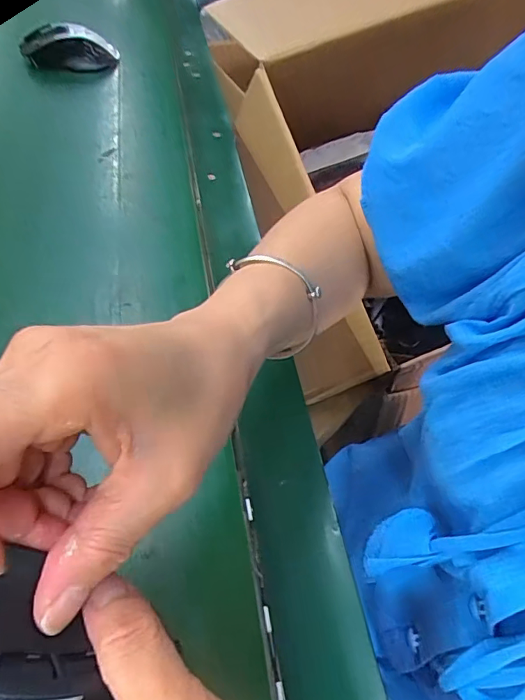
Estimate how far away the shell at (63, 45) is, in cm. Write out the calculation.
Edge pixels: (19, 45), (119, 53)
True size ≈ 12.5 cm
Apparent size = √((119 - 19)² + (53 - 45)²) = 100 px
Focal length ≈ 500 px
Distance from the camera = focal length · true size / apparent size = 500 · 12.5 / 100 = 62.5 cm
